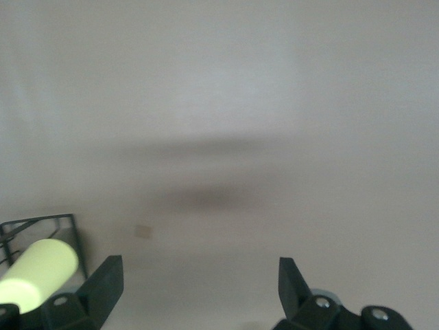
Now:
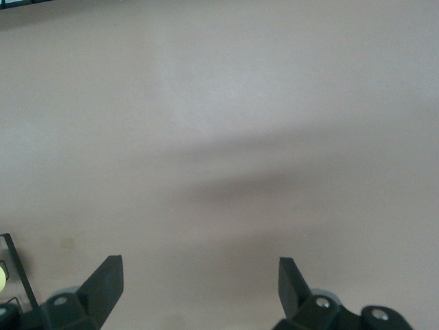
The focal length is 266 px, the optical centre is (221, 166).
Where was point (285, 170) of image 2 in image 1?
[407, 169]
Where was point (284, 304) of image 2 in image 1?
on the gripper
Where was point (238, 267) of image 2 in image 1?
[336, 272]
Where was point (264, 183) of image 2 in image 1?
[382, 181]
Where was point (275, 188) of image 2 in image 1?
[392, 188]
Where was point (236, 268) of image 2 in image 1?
[334, 273]
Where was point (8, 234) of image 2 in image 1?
[71, 215]
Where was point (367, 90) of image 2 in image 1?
out of view
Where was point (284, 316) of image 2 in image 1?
on the gripper
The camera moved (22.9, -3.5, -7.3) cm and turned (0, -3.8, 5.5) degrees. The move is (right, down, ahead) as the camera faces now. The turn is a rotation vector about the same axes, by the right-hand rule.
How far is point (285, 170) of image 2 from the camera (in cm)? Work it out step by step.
Match in image 1: (407, 169)
Lens distortion: small
With the camera's turn undone = (407, 169) rotated by (0, 3.8, -5.5) degrees = (434, 150)
Parallax in x = 434 - 285 = 149 px
Pixels from centre = 434 - 221 = 213 px
Depth = (focal length × move right - pixels from centre × move ahead) / parallax = (266 × 22.9 - 213 × (-7.3)) / 149 = (6091.4 - (-1554.9)) / 149 = 7646.3 / 149 = 51.3 cm
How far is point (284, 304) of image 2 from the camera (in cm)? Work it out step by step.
Match in image 1: it moves with the camera, so can't triangulate
Estimated depth ≈ 13.3 cm
